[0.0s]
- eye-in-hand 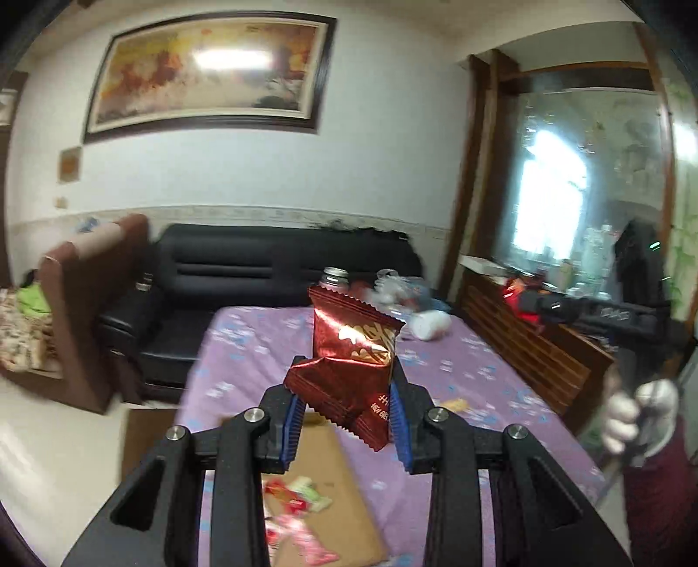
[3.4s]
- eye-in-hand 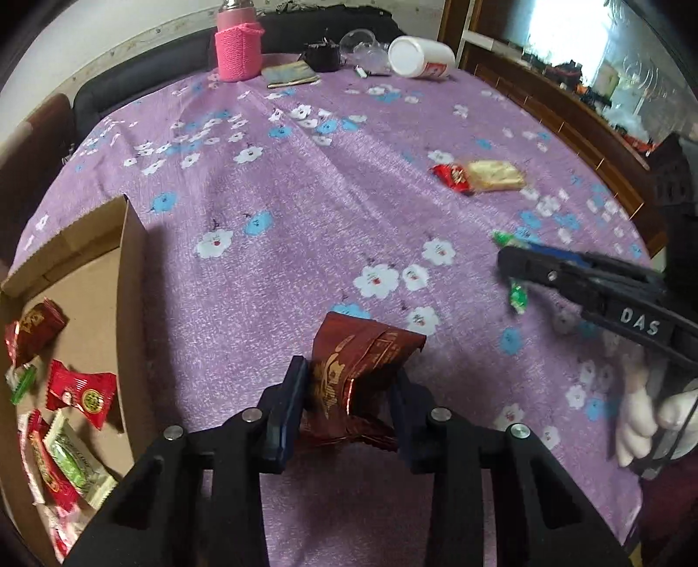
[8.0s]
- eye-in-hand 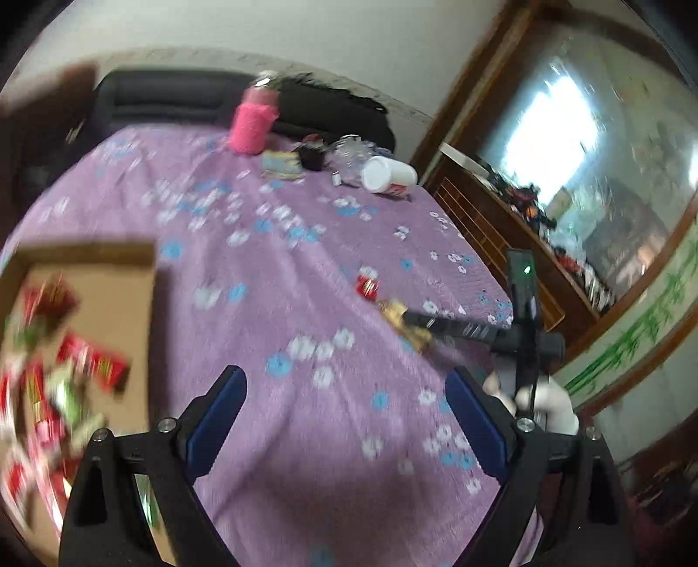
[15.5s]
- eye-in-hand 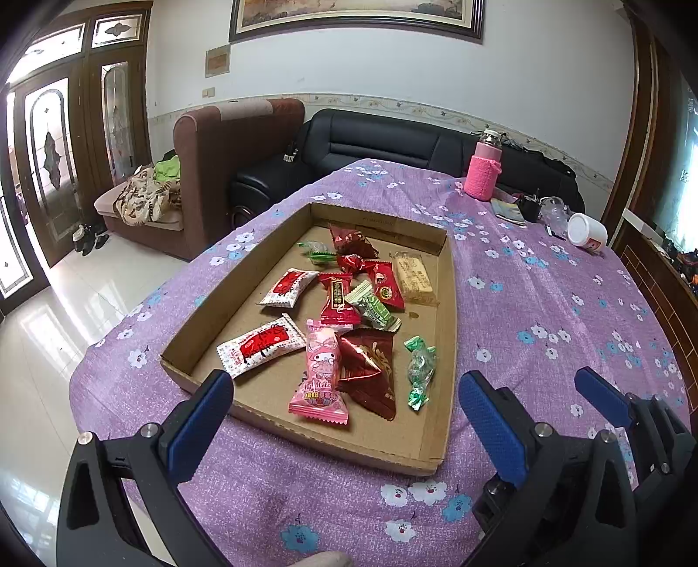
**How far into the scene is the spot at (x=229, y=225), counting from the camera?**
1.405 metres

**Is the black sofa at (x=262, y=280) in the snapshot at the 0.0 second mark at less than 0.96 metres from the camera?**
No

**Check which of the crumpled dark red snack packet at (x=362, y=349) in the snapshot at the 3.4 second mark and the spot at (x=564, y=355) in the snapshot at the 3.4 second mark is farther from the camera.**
The spot at (x=564, y=355) in the snapshot at the 3.4 second mark

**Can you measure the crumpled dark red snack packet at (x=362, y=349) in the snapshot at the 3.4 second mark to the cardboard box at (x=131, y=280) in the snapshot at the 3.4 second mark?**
0.135 metres

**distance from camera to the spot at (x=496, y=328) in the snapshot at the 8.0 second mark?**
0.216 metres

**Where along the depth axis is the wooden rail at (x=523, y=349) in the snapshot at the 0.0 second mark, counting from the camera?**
1.138 metres

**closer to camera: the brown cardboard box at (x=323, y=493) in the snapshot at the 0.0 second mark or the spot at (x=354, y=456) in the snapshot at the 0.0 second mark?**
The brown cardboard box at (x=323, y=493) in the snapshot at the 0.0 second mark

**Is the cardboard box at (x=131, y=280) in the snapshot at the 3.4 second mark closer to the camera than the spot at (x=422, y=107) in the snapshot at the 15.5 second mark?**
Yes

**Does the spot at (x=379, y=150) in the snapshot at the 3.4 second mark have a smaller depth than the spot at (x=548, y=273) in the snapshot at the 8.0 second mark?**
Yes

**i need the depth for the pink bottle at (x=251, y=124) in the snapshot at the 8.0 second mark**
0.439 metres

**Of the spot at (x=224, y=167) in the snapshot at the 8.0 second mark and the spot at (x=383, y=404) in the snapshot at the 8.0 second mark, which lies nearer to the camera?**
The spot at (x=383, y=404) in the snapshot at the 8.0 second mark

